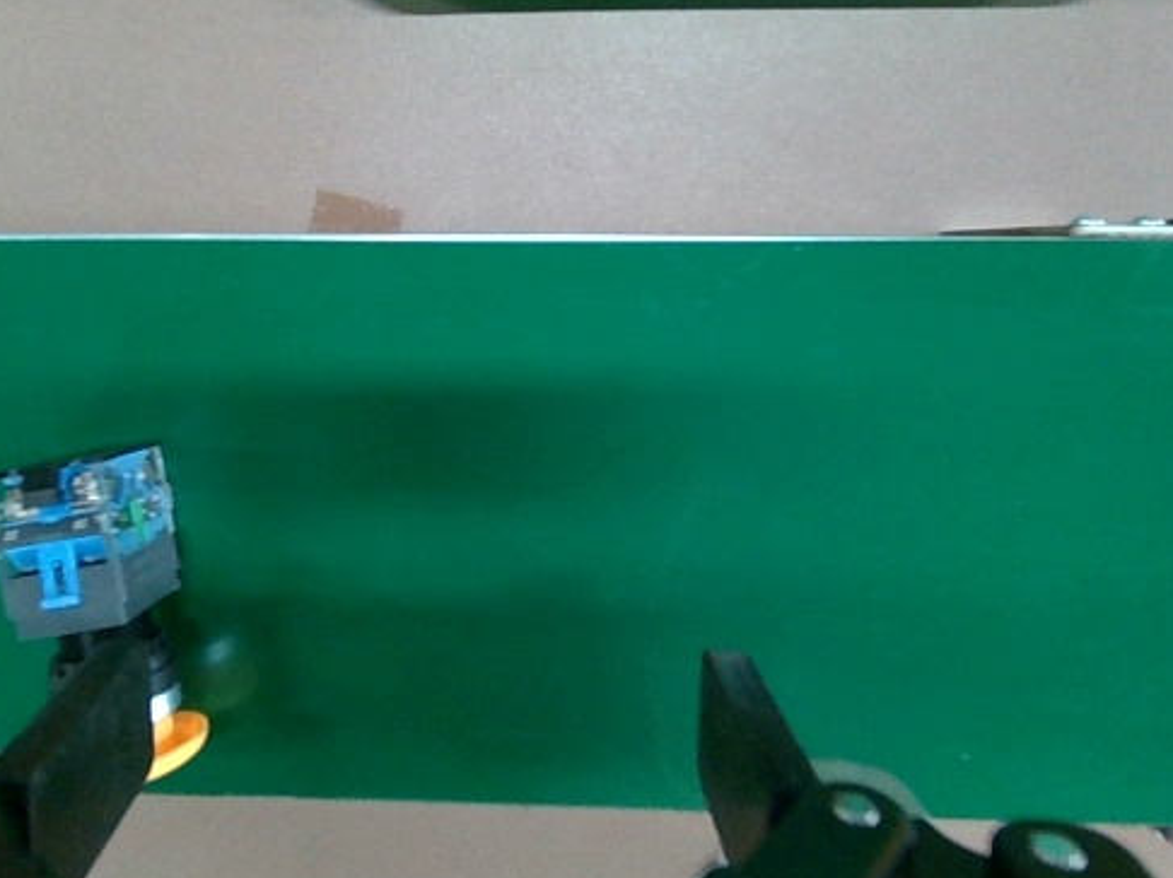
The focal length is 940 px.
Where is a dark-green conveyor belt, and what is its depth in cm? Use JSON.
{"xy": [684, 471], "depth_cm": 23.4}
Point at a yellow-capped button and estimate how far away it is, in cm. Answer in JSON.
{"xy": [179, 739], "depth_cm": 23.6}
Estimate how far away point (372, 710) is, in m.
0.243
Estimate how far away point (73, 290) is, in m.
0.237
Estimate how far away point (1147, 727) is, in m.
0.235
